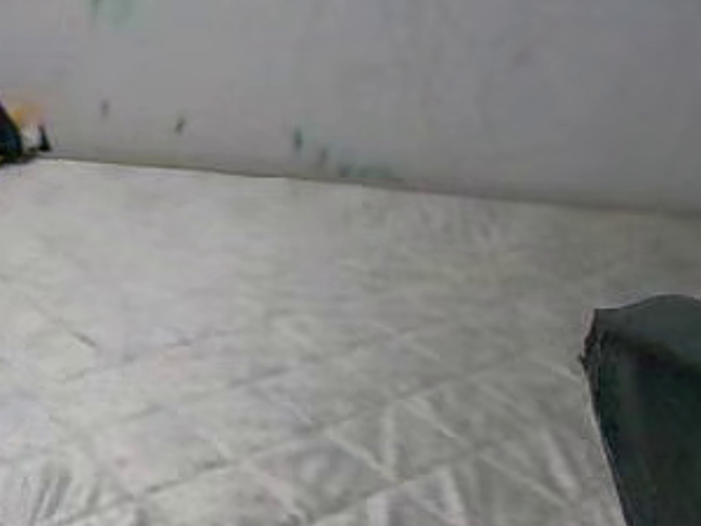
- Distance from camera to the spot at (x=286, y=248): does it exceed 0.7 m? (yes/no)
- Yes
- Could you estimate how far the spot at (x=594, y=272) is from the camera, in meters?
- Roughly 1.247 m
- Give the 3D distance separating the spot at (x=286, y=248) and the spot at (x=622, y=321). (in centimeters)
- Roughly 112.9 cm
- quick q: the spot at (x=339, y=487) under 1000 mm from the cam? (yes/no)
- Yes
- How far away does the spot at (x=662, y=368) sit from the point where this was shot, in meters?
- Roughly 0.093 m
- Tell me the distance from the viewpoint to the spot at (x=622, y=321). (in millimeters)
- Roughly 103 mm
